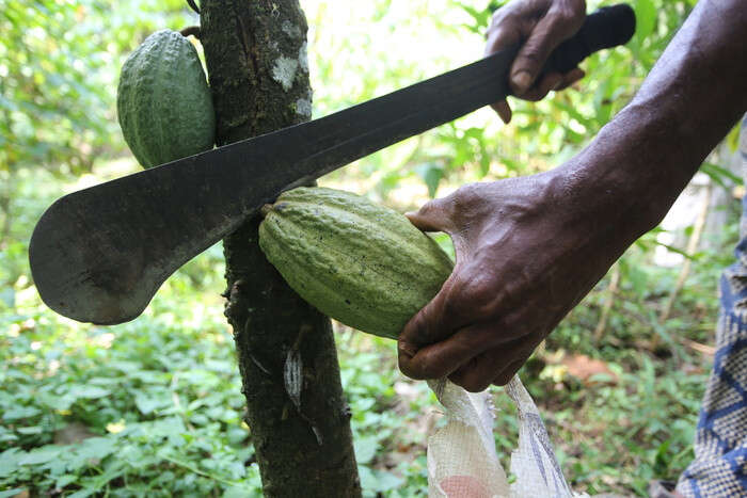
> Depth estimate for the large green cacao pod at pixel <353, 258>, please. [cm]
38.6 cm
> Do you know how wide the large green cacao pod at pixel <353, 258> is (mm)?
86 mm
